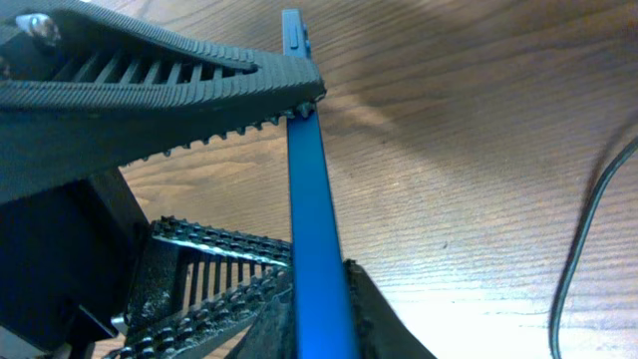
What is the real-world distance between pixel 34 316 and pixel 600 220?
10.71 inches

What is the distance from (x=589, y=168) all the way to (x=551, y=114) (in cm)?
4.2

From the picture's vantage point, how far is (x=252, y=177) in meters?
0.32

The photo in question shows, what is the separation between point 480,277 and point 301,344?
0.20 meters

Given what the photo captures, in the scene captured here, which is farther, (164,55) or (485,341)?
(485,341)

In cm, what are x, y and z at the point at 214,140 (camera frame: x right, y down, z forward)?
(-11.0, -4.1, 35.1)

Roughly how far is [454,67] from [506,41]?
1.51 inches

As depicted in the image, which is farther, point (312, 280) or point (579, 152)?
point (579, 152)

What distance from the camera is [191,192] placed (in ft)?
1.17

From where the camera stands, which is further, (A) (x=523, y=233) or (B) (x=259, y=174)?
(B) (x=259, y=174)

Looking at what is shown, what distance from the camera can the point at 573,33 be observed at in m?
0.22

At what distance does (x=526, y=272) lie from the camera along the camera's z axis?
212mm

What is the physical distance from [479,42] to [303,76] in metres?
0.23

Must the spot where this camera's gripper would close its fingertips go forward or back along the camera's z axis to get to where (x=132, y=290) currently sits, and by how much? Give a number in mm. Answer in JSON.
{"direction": "forward", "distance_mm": 27}

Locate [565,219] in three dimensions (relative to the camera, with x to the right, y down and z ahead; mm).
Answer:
(161, 27, 206)

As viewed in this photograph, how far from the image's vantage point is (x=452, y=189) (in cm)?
23.9

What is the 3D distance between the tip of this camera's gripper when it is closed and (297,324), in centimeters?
3.4

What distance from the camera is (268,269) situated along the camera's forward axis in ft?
0.43

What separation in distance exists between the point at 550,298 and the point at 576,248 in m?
0.04

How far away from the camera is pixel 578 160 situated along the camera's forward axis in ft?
0.68

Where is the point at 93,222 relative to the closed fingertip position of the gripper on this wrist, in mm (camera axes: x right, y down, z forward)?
(-76, -20, 14)

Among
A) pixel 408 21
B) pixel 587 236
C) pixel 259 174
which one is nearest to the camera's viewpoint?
pixel 587 236

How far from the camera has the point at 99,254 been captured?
0.359 feet

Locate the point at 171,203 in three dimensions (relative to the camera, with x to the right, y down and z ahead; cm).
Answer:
(-16.5, 3.0, 36.9)

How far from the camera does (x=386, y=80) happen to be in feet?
0.89

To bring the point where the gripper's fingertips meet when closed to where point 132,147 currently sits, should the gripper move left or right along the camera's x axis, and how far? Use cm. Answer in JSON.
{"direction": "left", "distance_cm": 3.1}

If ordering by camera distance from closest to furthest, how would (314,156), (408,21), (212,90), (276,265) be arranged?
(212,90)
(314,156)
(276,265)
(408,21)
